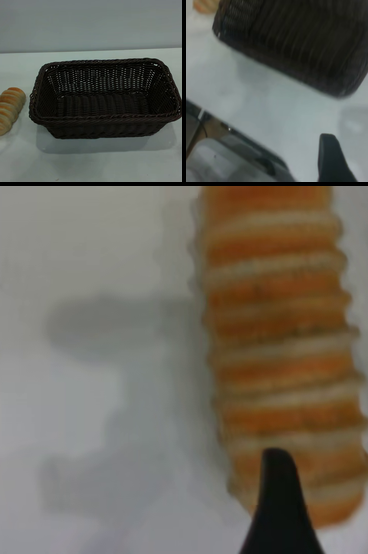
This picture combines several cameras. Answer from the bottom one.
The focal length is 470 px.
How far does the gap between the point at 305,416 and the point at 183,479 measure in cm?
7.1

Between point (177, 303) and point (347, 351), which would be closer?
point (347, 351)

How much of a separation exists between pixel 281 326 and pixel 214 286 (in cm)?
3.7

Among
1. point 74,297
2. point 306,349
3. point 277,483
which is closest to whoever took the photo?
point 277,483

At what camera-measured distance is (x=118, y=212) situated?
223 mm

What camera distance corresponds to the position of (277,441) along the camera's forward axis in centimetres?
19.2

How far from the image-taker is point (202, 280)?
0.728 feet

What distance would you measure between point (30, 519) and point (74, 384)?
0.067 m

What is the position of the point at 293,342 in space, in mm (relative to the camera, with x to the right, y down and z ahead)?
(45, -12, 191)

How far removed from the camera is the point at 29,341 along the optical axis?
0.222m

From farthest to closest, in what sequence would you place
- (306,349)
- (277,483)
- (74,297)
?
(74,297), (306,349), (277,483)

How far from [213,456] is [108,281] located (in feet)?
0.320

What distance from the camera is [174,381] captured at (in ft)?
0.743

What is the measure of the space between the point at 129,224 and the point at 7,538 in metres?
0.158

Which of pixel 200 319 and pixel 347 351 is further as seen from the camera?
pixel 200 319

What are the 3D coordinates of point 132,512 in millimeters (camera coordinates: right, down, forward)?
(-25, 68, 226)

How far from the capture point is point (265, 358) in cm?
19.4

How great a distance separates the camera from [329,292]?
0.641 feet

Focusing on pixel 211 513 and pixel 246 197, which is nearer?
pixel 246 197

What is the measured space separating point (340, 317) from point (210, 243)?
6.5 centimetres

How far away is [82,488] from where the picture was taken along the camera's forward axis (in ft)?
0.737

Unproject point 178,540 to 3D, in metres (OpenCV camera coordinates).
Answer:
(-0.003, 0.083, 0.228)

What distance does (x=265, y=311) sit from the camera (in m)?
0.193
